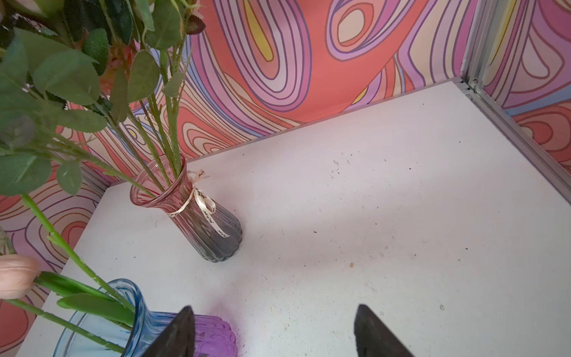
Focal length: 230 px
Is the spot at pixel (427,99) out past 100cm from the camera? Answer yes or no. No.
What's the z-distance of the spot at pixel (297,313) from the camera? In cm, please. 37.1cm.
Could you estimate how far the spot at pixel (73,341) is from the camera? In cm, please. 21.9cm.
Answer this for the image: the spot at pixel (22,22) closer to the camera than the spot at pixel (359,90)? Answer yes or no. Yes.
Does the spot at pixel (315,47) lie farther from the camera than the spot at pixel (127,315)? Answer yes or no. Yes.
